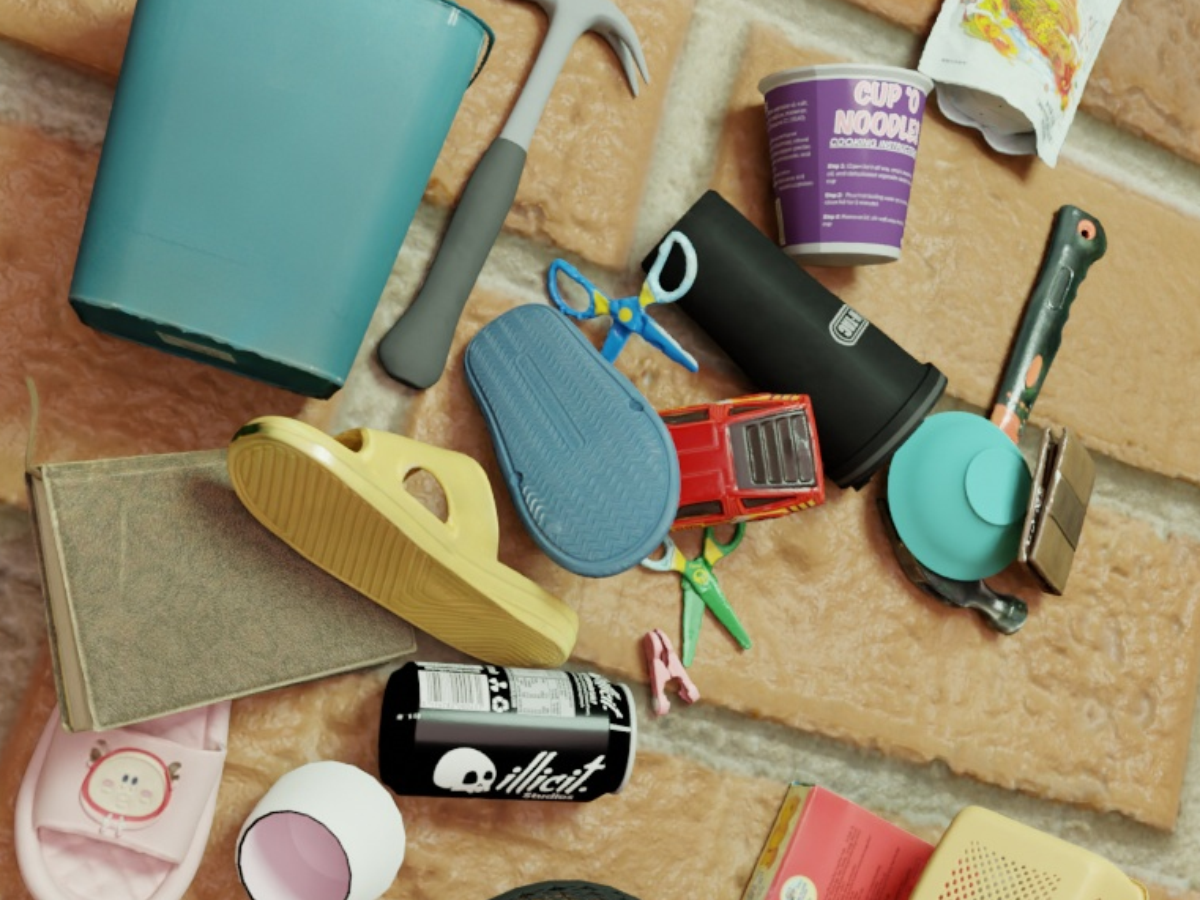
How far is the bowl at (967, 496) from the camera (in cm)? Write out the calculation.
Edges: (957, 411), (957, 580)
True size across the view ≈ 11.9 cm
Apparent size = 580 − 411 = 169 px
Focal length ≈ 1450 px
Depth = focal length × true size ÷ apparent size = 1450 × 11.9 ÷ 169 = 102.1 cm
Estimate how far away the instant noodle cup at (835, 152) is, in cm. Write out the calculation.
Edges: (845, 63), (845, 265)
True size across the view ≈ 14.2 cm
Apparent size = 265 − 63 = 202 px
Depth = focal length × true size ÷ apparent size = 1450 × 14.2 ÷ 202 = 101.9 cm
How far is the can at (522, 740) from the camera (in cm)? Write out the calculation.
Edges: (379, 727), (635, 738)
True size across the view ≈ 15.7 cm
Apparent size = √((635 − 379)² + (738 − 727)²) = 256 px
Depth = focal length × true size ÷ apparent size = 1450 × 15.7 ÷ 256 = 88.9 cm
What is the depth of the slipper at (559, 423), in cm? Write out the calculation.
Edges: (510, 309), (638, 564)
True size across the view ≈ 17.9 cm
Apparent size = √((638 − 510)² + (564 − 309)²) = 285 px
Depth = focal length × true size ÷ apparent size = 1450 × 17.9 ÷ 285 = 91.1 cm
